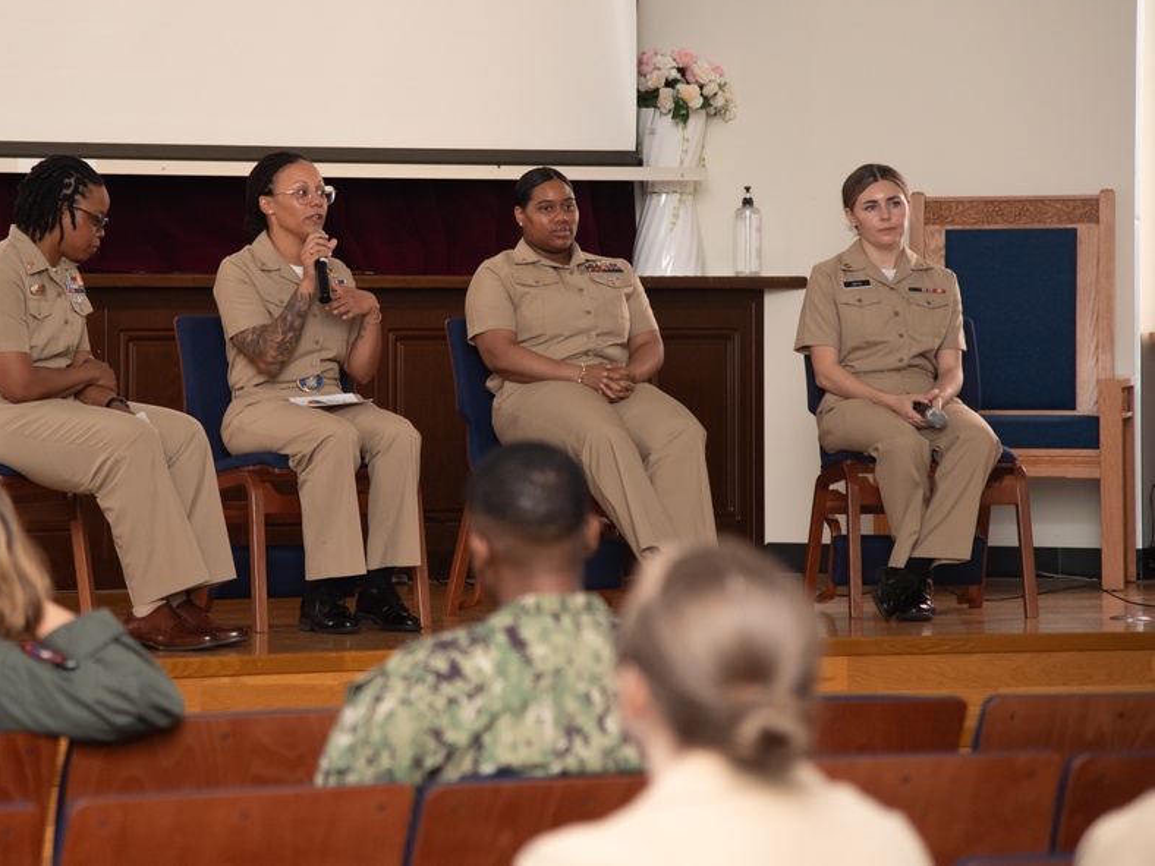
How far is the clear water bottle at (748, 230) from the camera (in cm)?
1304.0
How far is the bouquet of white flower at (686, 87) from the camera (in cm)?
1305.2
